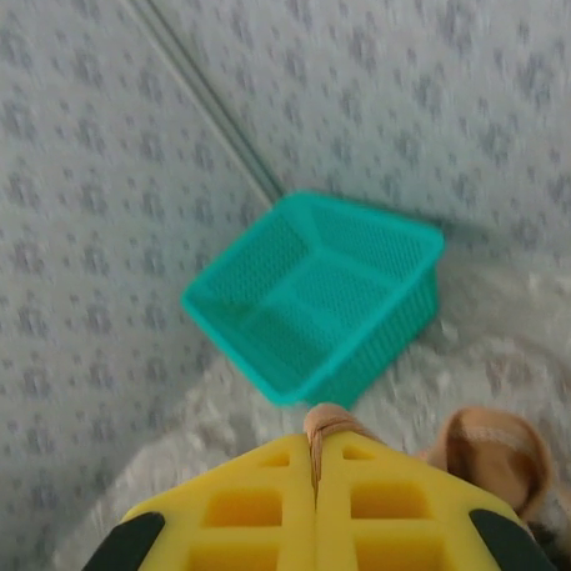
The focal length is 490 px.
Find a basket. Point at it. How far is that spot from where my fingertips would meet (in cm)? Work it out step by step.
Where the fingertips would meet: at (314, 456), depth ≈ 9.3 cm
Basket: at (322, 292), depth ≈ 74.3 cm
Ahead = object depth − fingertip depth = 74.3 − 9.3 = 65.0 cm
Right of the fingertips ≈ 2.0 cm
Down from the fingertips ≈ -0.3 cm
Total distance = √(ahead² + right² + down²) = √(65.0² + 2.0² + (-0.3)²) = 65.0 cm
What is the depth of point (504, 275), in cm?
59.4
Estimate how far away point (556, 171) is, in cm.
48.6
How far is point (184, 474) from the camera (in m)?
0.629
